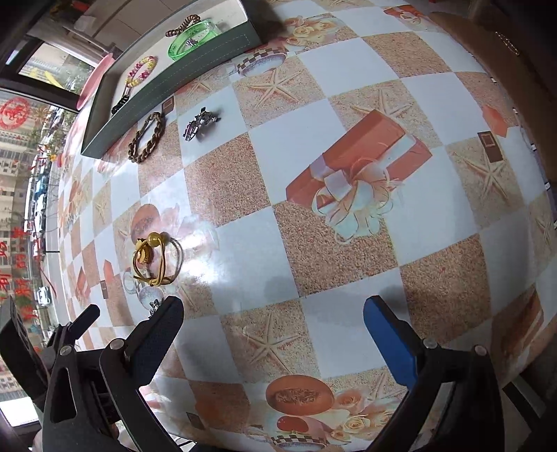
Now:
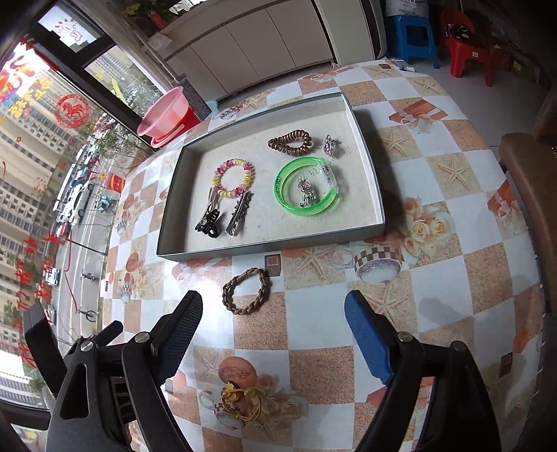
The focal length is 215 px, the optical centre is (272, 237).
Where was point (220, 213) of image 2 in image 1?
[130, 97]
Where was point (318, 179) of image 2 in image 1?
[203, 34]
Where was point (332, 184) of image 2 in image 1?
[212, 30]
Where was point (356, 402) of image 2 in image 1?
[274, 204]
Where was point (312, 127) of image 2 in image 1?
[205, 14]
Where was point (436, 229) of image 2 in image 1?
[321, 27]
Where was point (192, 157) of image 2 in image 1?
[111, 80]
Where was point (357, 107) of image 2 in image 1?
out of view
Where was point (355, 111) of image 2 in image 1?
out of view
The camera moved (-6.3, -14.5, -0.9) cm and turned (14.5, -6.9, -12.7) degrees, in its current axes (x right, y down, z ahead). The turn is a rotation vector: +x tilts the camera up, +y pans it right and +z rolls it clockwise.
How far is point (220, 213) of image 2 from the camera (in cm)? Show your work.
In image 1: (130, 97)
Lens distortion: too large to triangulate
Depth ≈ 29.1 cm
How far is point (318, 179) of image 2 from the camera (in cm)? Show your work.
In image 1: (203, 34)
Lens distortion: too large to triangulate
Depth ≈ 24.6 cm
